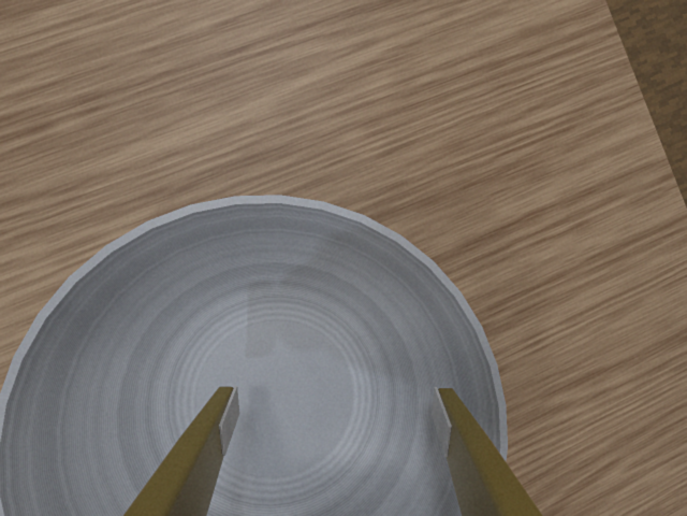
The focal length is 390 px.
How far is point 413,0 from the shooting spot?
0.21 m

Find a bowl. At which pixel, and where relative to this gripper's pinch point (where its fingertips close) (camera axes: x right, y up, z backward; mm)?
(264, 325), offset (-37, 26, -32)

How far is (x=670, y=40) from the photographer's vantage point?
44.22 inches

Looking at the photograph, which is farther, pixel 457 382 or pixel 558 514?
pixel 558 514

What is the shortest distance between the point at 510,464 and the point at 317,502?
10.7 cm

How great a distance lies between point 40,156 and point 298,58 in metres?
0.14

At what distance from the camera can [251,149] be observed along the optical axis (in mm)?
200

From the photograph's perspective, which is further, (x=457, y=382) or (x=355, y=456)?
(x=355, y=456)

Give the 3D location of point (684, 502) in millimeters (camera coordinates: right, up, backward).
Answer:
(198, -142, -224)

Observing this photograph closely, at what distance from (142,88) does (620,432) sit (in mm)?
319

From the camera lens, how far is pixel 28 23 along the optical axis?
0.19 metres

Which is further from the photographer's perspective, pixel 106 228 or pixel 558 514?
pixel 558 514

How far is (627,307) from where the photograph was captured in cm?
22.3

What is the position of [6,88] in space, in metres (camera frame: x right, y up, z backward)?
(-0.163, 0.082, -0.187)

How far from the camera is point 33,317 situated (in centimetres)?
18.6

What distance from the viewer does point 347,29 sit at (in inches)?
8.14

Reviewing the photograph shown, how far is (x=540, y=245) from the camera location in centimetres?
21.7

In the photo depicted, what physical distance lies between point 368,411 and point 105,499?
0.394 feet
